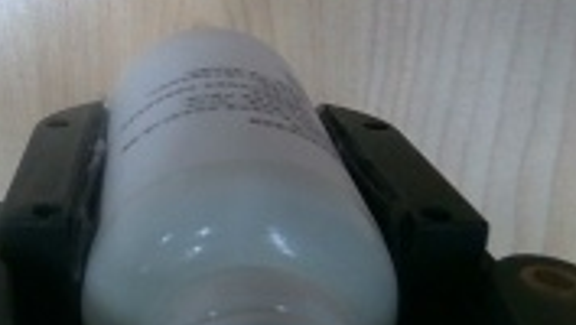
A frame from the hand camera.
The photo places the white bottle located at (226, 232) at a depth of 69 mm.
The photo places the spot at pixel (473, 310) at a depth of 80 mm.
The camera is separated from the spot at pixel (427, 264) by 80 mm.
